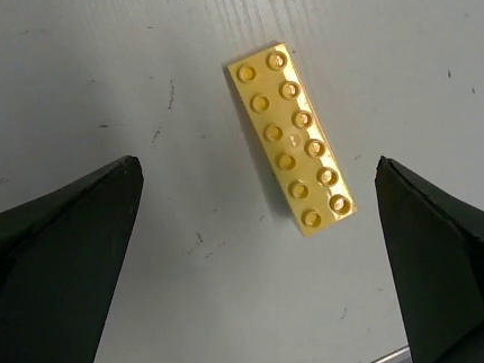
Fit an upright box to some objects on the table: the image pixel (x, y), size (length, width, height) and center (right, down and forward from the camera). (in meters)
1. yellow lego brick: [271, 91]; [0.089, 0.031, 0.038]; [0.025, -0.023, 0.224] m

